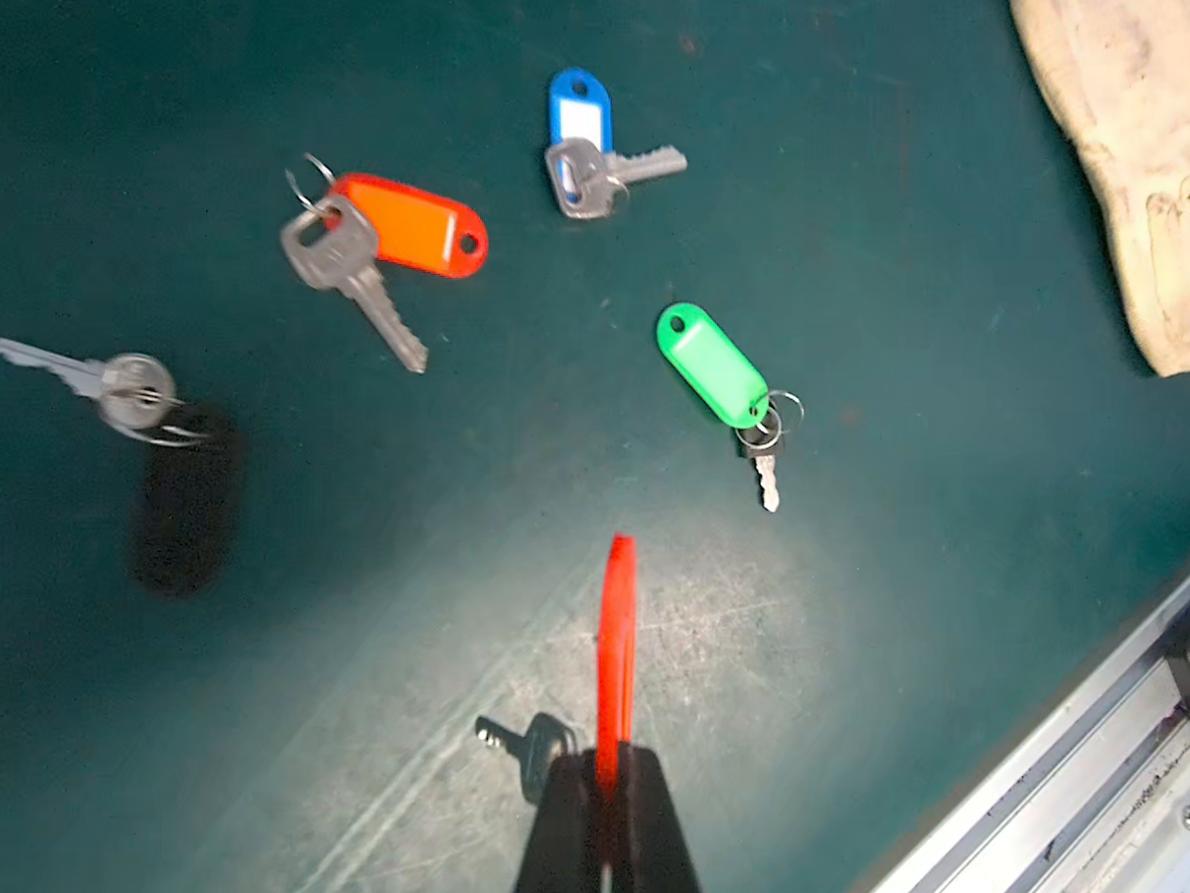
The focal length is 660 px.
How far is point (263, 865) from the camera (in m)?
0.174
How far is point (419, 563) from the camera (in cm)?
19.3
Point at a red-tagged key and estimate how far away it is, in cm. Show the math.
Pixel: (429, 228)
Edges: (397, 263), (417, 189)
Size in the image = sqrt((417 - 397)^2 + (263 - 189)^2) = 77 px
Real size ≈ 2.2 cm
Depth = focal length * real size / size in the image = 660 * 2.2 / 77 = 18.9 cm
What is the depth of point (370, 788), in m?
0.184
